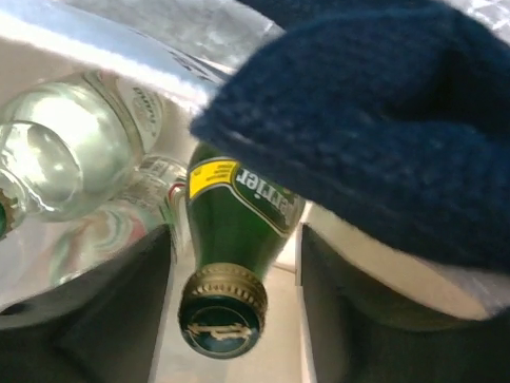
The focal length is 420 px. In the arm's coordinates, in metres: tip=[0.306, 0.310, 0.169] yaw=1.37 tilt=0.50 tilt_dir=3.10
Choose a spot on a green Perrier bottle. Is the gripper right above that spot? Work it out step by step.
Green Perrier bottle: at (243, 216)
Going straight down, the gripper lands at: (233, 233)
Gap right in the image ≈ 0.003 m
Gap up in the image ≈ 0.001 m
Image right, in the arm's axes = (cos(yaw), sin(yaw)) = (cos(1.37), sin(1.37)) = (0.199, 0.980)
Image up, in the arm's axes = (-sin(yaw), cos(yaw)) = (-0.980, 0.199)
Move = gap right × image right + gap up × image up = 0.003 × (0.199, 0.980) + 0.001 × (-0.980, 0.199) = (0.000, 0.003) m
Target = tip + move = (0.306, 0.310) + (0.000, 0.003) = (0.306, 0.313) m
Length of the move = √(0.000² + 0.003²) = 0.003 m
Lined up (within 0.02 m)? 0.003 < 0.02, so yes
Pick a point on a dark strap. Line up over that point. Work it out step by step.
Dark strap: at (311, 106)
Going straight down, the gripper lands at: (233, 233)
Gap right in the image ≈ 0.024 m
Gap up in the image ≈ 0.054 m
Image right, in the arm's axes = (cos(yaw), sin(yaw)) = (cos(1.37), sin(1.37)) = (0.199, 0.980)
Image up, in the arm's axes = (-sin(yaw), cos(yaw)) = (-0.980, 0.199)
Move = gap right × image right + gap up × image up = 0.024 × (0.199, 0.980) + 0.054 × (-0.980, 0.199) = (-0.048, 0.034) m
Target = tip + move = (0.306, 0.310) + (-0.048, 0.034) = (0.258, 0.344) m
Length of the move = √((-0.048)² + 0.034²) = 0.059 m
Already lined up (within 0.02 m)? 0.059 ≥ 0.02, so no
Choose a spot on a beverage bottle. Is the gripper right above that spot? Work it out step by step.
Beverage bottle: at (63, 145)
Going straight down, the gripper lands at: (233, 233)
Gap right in the image ≈ -0.076 m
Gap up in the image ≈ 0.022 m
Image right, in the arm's axes = (cos(yaw), sin(yaw)) = (cos(1.37), sin(1.37)) = (0.199, 0.980)
Image up, in the arm's axes = (-sin(yaw), cos(yaw)) = (-0.980, 0.199)
Move = gap right × image right + gap up × image up = -0.076 × (0.199, 0.980) + 0.022 × (-0.980, 0.199) = (-0.037, -0.070) m
Target = tip + move = (0.306, 0.310) + (-0.037, -0.070) = (0.269, 0.240) m
Length of the move = √((-0.037)² + (-0.070)²) = 0.079 m
Lined up (within 0.02 m)? 0.079 ≥ 0.02, so no
